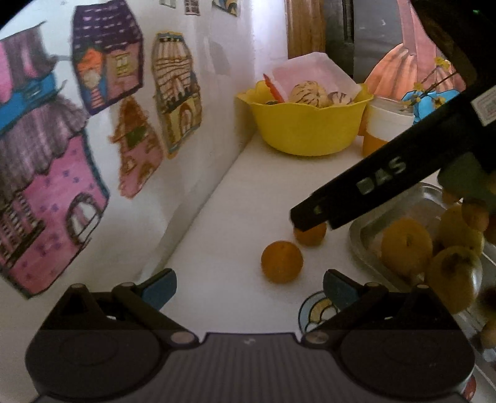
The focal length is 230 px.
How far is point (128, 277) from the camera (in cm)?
12.7
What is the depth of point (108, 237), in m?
0.110
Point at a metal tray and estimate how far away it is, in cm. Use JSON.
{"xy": [421, 203], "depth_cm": 23.7}
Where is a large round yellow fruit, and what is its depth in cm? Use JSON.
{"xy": [407, 242], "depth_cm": 14.9}
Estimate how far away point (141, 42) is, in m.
0.102
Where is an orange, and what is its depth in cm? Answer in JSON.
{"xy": [281, 258], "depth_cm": 16.1}
